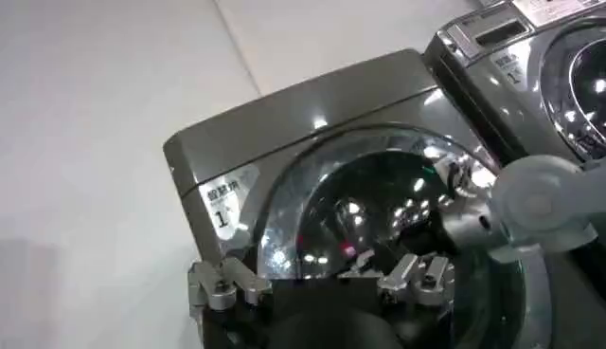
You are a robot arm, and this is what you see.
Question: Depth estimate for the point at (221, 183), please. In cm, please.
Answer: About 62.1 cm.

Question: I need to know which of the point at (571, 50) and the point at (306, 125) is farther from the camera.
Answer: My answer is the point at (571, 50).

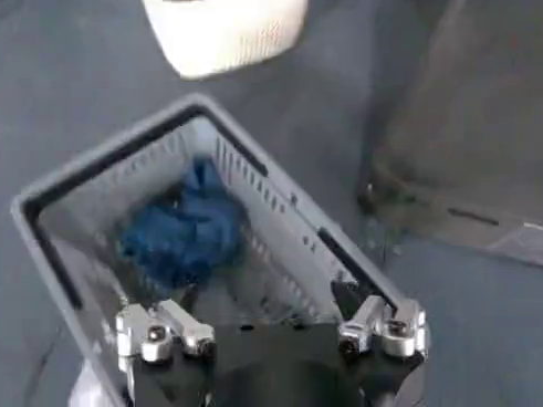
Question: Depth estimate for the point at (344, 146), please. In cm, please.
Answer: About 59.5 cm.

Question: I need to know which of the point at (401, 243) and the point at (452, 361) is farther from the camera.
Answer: My answer is the point at (401, 243).

